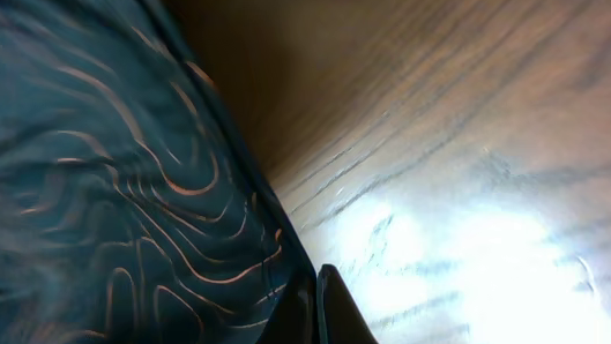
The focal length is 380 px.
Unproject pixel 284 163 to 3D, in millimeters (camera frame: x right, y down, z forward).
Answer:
(-11, -5, 197)

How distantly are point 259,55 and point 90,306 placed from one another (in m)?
0.190

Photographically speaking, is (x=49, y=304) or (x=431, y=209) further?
(x=49, y=304)

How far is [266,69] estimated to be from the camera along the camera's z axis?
184 millimetres

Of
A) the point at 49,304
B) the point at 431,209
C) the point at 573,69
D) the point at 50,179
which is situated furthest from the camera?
the point at 49,304

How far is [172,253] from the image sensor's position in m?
0.216

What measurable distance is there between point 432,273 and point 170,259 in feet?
0.477

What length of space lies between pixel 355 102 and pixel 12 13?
0.185 meters

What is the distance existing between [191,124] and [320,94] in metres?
0.069

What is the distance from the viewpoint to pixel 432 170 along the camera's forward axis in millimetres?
179

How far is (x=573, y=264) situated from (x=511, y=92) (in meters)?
0.089

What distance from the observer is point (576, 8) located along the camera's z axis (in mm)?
144

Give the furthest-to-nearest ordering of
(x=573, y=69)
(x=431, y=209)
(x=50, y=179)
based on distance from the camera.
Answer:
(x=50, y=179) → (x=431, y=209) → (x=573, y=69)

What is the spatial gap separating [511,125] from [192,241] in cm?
17.2

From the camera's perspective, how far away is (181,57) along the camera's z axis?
0.609ft

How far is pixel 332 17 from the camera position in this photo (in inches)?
6.62

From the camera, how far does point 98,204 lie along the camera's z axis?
218 millimetres

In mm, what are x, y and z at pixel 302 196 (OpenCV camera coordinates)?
(-2, 13, 201)

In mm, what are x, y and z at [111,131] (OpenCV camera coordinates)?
(-104, -22, 202)

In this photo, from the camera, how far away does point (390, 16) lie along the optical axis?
0.162 meters

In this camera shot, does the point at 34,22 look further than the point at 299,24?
Yes

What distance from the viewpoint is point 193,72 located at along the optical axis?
0.617 feet

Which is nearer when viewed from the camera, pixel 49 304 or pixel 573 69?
pixel 573 69
